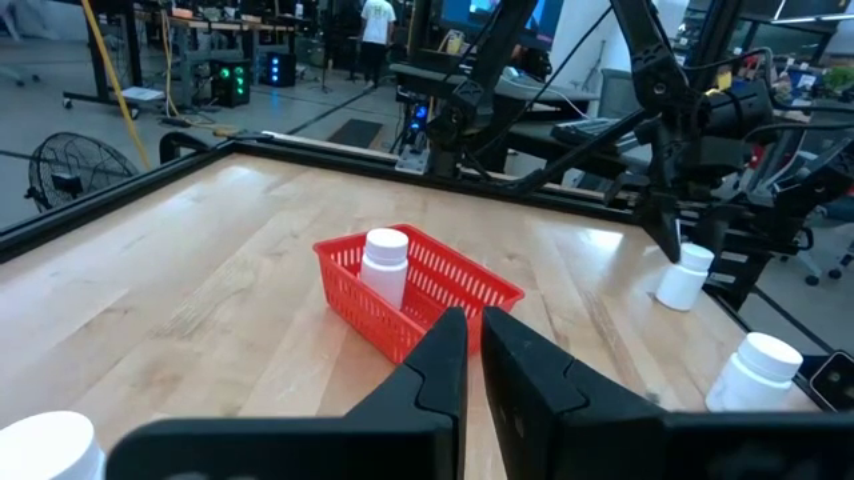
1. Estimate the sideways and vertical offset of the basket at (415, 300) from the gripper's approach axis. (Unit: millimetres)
26 to the left, then 140 down
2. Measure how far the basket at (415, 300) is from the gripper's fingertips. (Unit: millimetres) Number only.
316
